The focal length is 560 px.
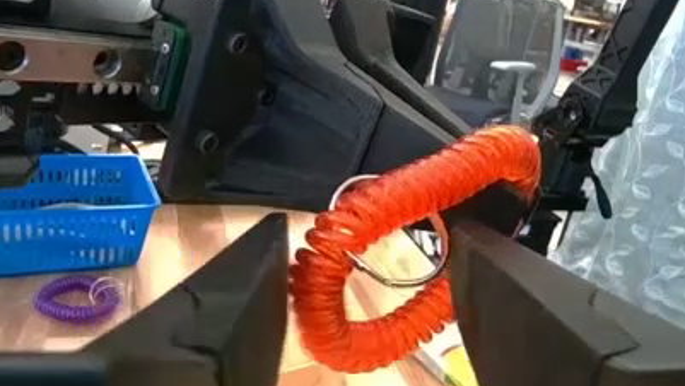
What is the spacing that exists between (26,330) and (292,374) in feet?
0.56

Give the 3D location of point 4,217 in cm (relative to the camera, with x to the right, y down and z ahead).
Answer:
(-23.1, 1.7, 36.7)

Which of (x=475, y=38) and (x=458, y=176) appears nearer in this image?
(x=458, y=176)

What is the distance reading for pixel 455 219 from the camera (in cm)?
10.7

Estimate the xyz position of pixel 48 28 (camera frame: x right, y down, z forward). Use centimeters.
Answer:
(-6.1, -3.4, 10.9)

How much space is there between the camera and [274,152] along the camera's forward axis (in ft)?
0.45

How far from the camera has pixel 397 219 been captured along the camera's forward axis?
0.329ft

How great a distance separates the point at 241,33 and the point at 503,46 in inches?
101.79

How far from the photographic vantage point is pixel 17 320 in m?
0.35

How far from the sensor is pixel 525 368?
0.08 m

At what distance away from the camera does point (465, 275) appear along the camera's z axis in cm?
9.6

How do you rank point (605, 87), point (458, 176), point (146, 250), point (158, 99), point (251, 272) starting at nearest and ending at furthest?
point (251, 272)
point (458, 176)
point (158, 99)
point (146, 250)
point (605, 87)

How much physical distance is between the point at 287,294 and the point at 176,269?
369 millimetres

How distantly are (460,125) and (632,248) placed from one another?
212.3 cm

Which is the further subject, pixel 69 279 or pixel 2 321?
pixel 69 279

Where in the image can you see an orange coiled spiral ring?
[409, 243]

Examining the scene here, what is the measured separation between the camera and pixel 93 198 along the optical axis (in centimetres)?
48.8

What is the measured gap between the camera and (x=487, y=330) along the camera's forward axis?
0.09m
